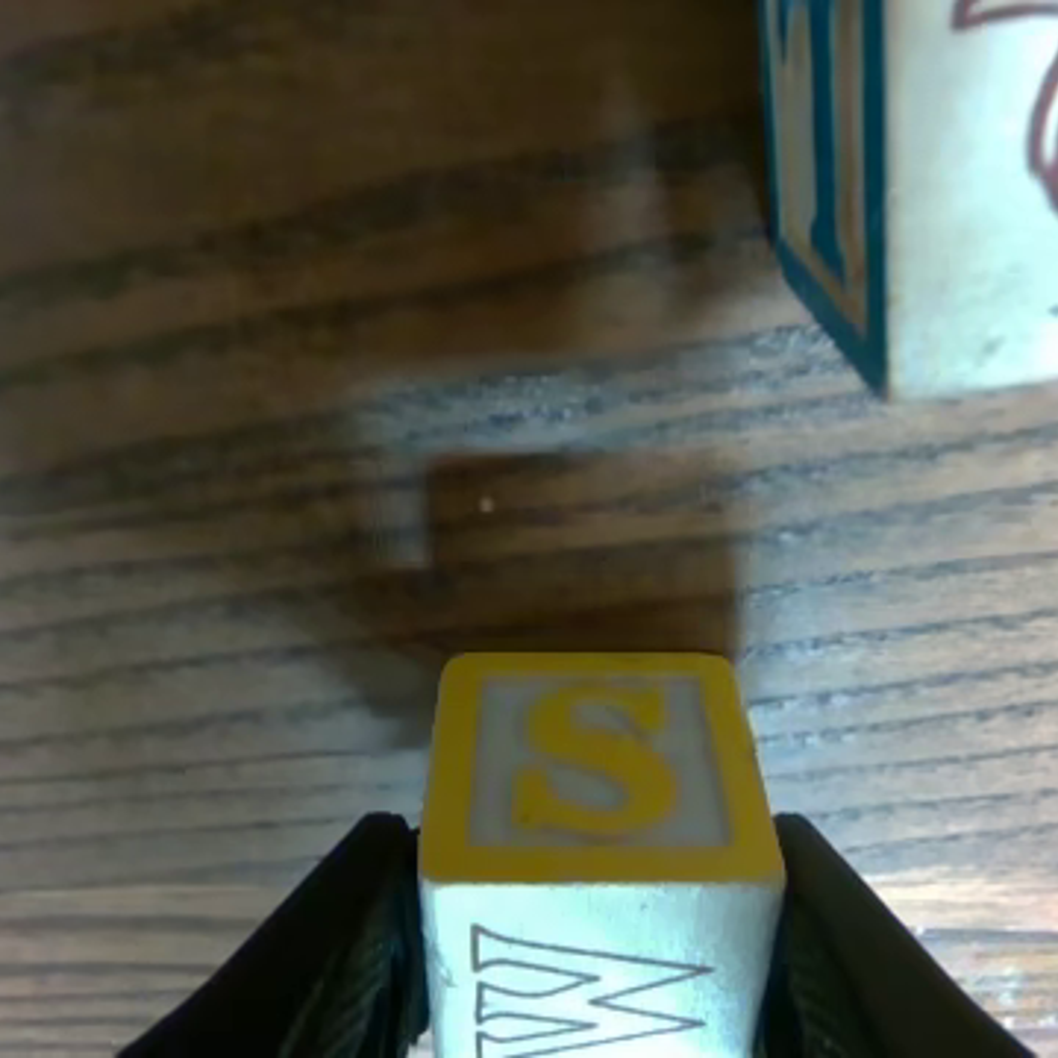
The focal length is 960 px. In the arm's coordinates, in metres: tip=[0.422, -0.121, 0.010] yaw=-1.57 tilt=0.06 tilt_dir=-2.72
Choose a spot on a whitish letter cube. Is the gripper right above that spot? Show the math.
Whitish letter cube: pixel (601, 853)
Where the gripper would land: (551, 868)
Error right in the image ≈ 0.004 m
Error up in the image ≈ 0.016 m
Image right, in the arm's axes = (cos(yaw), sin(yaw)) = (cos(-1.57), sin(-1.57)) = (0.001, -1.000)
Image up, in the arm's axes = (-sin(yaw), cos(yaw)) = (1.000, 0.001)
Move = error right · image right + error up · image up = 0.004 · (0.001, -1.000) + 0.016 · (1.000, 0.001) = (0.016, -0.004) m
Target = tip + move = (0.422, -0.121) + (0.016, -0.004) = (0.438, -0.125) m
Length of the move = √(0.016² + (-0.004)²) = 0.016 m
Lined up (within 0.02 m)? 0.016 < 0.02, so yes
